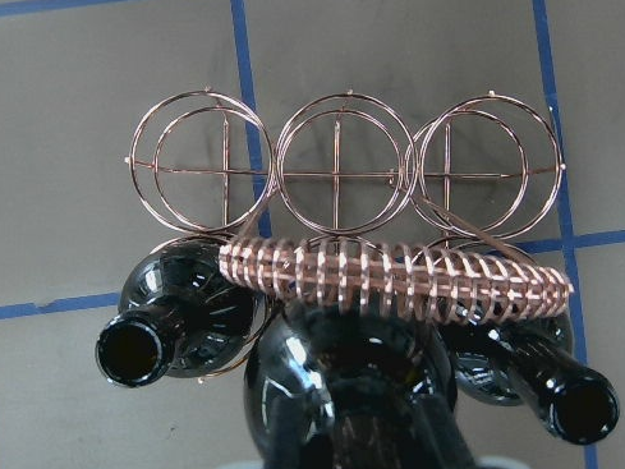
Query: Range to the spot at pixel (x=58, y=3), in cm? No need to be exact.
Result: About 46cm
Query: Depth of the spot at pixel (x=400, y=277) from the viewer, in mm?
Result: About 144mm
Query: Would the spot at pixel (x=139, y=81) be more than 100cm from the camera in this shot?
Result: No
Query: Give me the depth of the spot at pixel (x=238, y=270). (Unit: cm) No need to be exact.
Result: About 15cm
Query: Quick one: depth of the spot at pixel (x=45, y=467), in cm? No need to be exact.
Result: About 48cm
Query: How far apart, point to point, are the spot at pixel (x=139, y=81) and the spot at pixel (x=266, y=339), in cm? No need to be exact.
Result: About 33cm
